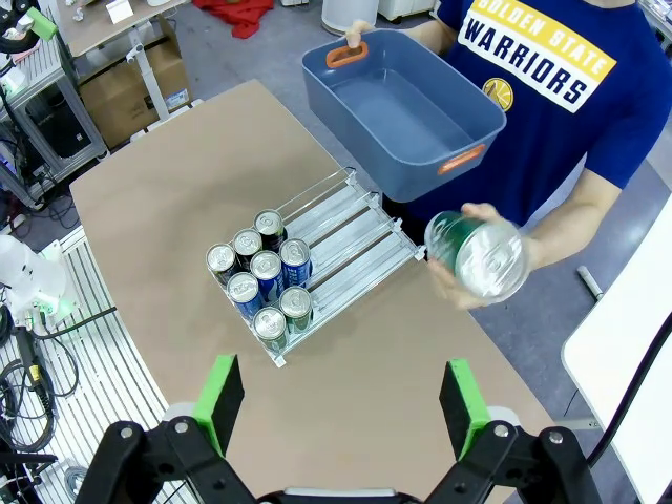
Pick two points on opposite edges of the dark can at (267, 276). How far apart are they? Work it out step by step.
Actual span ≈ 4.2 cm
Edge pixels: (257, 279), (282, 274)
Apparent span = √((282 − 257)² + (279 − 274)²) = 25 px
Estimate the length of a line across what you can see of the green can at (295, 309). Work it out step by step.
Actual span ≈ 4.5 cm
Edge pixels: (285, 314), (311, 303)
Apparent span = √((311 − 285)² + (314 − 303)²) = 28 px
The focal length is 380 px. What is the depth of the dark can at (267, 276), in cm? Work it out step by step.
Depth = focal length × actual span / apparent span = 380 × 4.2 / 25 = 63.8 cm
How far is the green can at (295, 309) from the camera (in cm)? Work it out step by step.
Depth = focal length × actual span / apparent span = 380 × 4.5 / 28 = 61.1 cm
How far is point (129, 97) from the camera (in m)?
1.665
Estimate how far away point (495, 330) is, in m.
1.703
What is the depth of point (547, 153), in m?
0.564
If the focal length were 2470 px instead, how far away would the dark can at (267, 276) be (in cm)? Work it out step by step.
Depth = focal length × actual span / apparent span = 2470 × 4.2 / 25 = 415.0 cm
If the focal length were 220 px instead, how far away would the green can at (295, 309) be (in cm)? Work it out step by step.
Depth = focal length × actual span / apparent span = 220 × 4.5 / 28 = 35.4 cm
